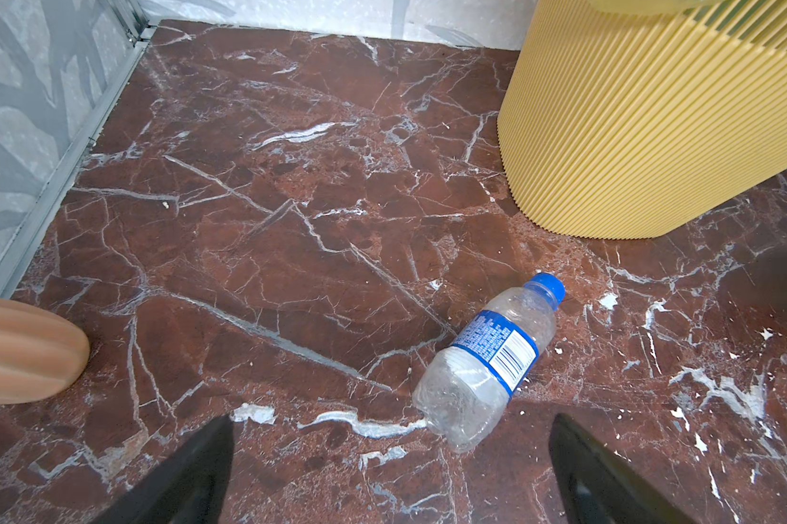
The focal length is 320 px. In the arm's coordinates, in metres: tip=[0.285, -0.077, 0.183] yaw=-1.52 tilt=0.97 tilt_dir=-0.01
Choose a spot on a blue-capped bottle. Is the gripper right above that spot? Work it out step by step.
Blue-capped bottle: at (488, 359)
Spot straight below the gripper: (366, 441)
Gap right in the image ≈ 0.082 m
Gap up in the image ≈ 0.047 m
Image right, in the arm's axes = (cos(yaw), sin(yaw)) = (cos(-1.52), sin(-1.52)) = (0.051, -0.999)
Image up, in the arm's axes = (-sin(yaw), cos(yaw)) = (0.999, 0.051)
Move = gap right × image right + gap up × image up = 0.082 × (0.051, -0.999) + 0.047 × (0.999, 0.051) = (0.051, -0.080) m
Goal = tip + move = (0.285, -0.077) + (0.051, -0.080) = (0.336, -0.157) m
Length of the move = √(0.051² + (-0.080)²) = 0.095 m
Lined up (within 0.02 m)? 0.095 ≥ 0.02, so no
